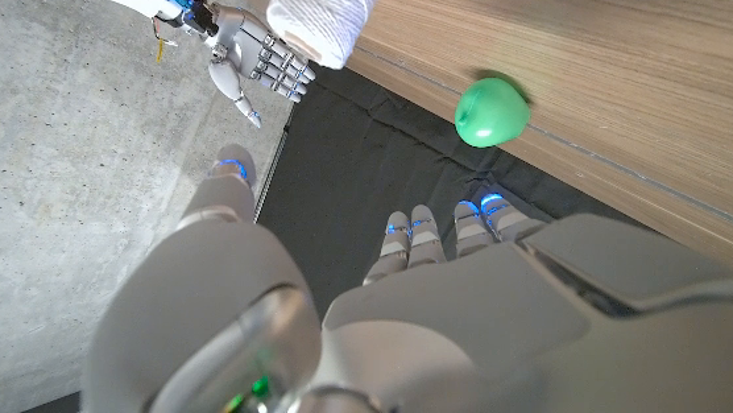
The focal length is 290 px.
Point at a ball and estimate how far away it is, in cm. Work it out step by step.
Location: (493, 112)
Opposite edges: (465, 90), (513, 138)
Apparent size = sqrt((513 - 465)**2 + (138 - 90)**2) = 68 px
Actual size ~ 7.2 cm
Depth = focal length * actual size / apparent size = 290 * 7.2 / 68 = 30.7 cm
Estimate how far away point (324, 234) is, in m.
1.102
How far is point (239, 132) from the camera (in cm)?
112.2
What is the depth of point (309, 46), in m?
0.154
